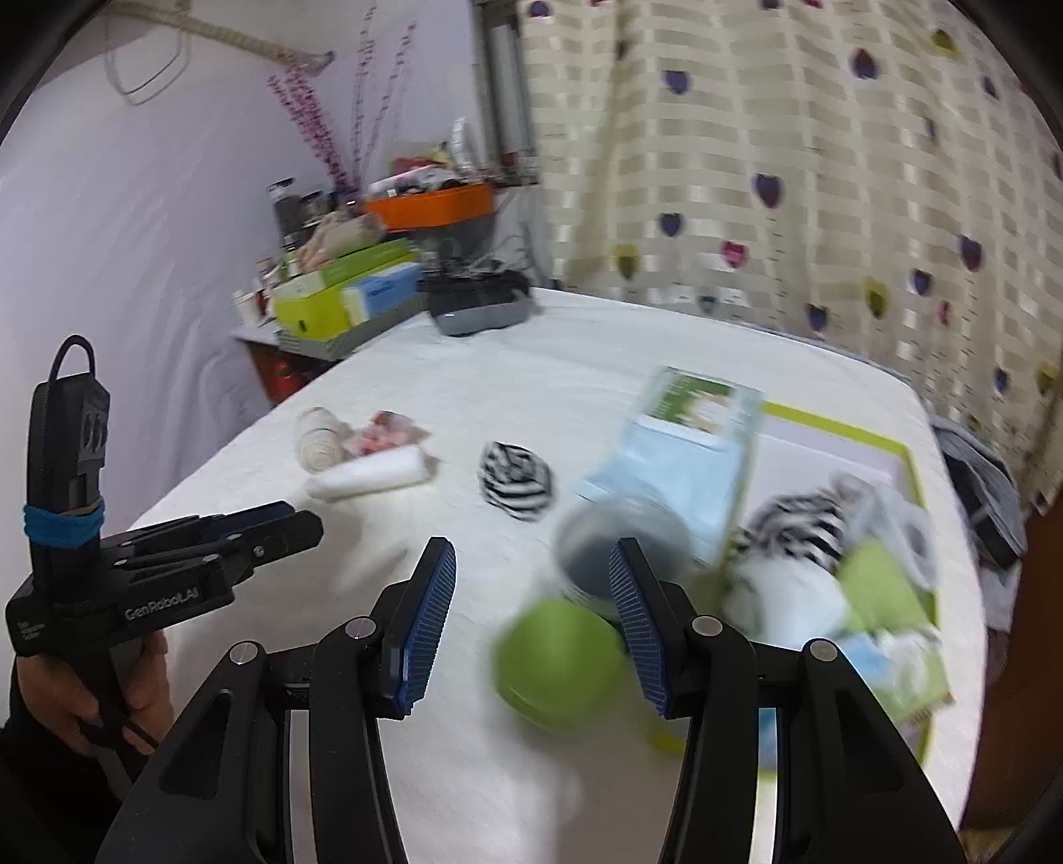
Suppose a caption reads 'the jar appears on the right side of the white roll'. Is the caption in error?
no
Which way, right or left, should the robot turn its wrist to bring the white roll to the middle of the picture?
left
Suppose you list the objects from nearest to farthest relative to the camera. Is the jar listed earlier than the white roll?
yes
